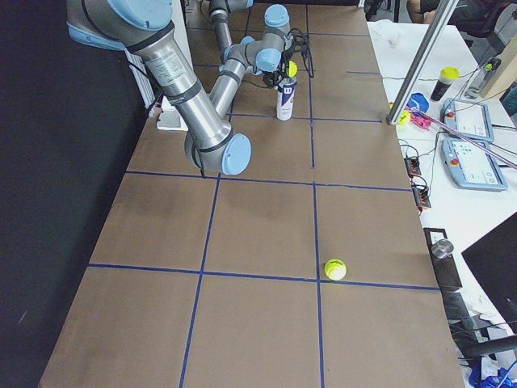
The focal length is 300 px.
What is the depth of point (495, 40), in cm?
333.6
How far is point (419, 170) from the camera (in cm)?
138.1
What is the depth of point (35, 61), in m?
0.815
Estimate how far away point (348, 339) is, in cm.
90.9
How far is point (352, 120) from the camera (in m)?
1.463
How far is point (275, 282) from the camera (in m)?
1.006
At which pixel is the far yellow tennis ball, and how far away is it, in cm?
(335, 269), 97.1 cm
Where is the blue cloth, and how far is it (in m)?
(418, 100), 1.686 m
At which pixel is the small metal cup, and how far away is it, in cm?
(441, 248), 108.5 cm
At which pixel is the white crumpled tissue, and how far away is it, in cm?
(393, 39), 203.7 cm
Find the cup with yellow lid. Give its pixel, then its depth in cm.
(447, 74), 155.7 cm
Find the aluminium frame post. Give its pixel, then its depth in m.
(443, 14), 1.015 m
